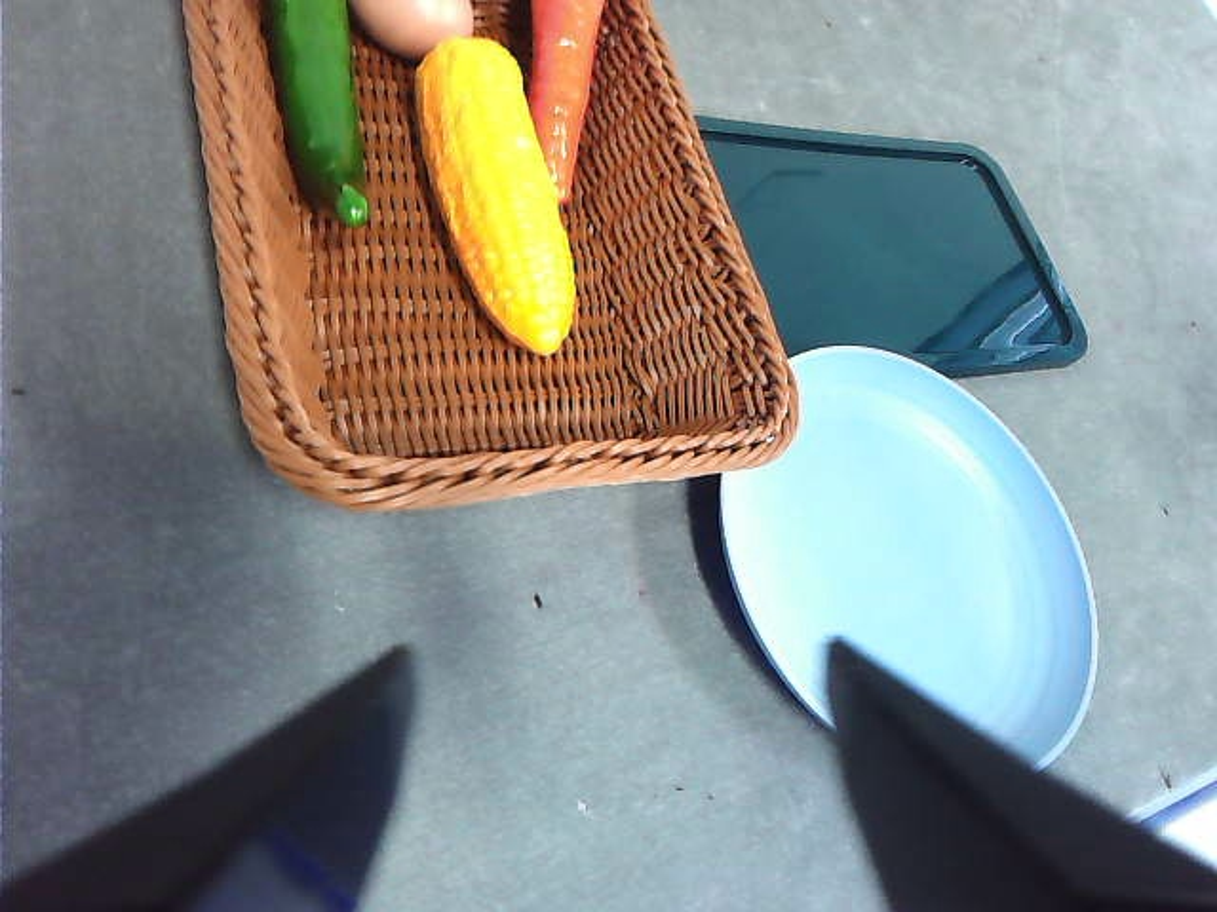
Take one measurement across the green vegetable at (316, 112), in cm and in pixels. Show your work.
Actual span ≈ 2.7 cm
Edge pixels: (283, 116), (357, 108)
Apparent span = √((357 − 283)² + (116 − 108)²) = 74 px
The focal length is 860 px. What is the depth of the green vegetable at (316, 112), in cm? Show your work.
Depth = focal length × actual span / apparent span = 860 × 2.7 / 74 = 31.4 cm
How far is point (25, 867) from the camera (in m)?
0.23
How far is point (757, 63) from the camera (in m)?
0.53
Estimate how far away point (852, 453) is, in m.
0.42
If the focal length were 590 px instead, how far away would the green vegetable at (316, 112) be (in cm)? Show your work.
Depth = focal length × actual span / apparent span = 590 × 2.7 / 74 = 21.5 cm
